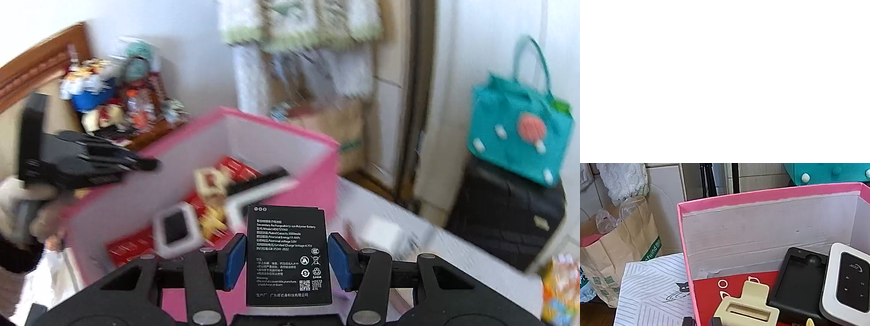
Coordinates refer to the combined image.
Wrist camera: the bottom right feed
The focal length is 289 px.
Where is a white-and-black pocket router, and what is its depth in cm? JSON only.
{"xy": [850, 289], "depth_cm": 24.3}
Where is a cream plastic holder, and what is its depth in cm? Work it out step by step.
Position in the image: (747, 313)
Edges: (719, 303), (778, 316)
Size in pixels = √((778 − 719)² + (316 − 303)²) = 60 px
Physical size ≈ 5.2 cm
Distance = focal length × physical size / size in pixels = 289 × 5.2 / 60 = 25.0 cm
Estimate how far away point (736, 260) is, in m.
0.305
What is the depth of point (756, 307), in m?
0.245
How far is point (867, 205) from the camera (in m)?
0.268
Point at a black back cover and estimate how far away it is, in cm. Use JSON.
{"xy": [799, 281], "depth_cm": 27.5}
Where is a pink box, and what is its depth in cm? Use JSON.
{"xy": [773, 196], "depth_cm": 27.3}
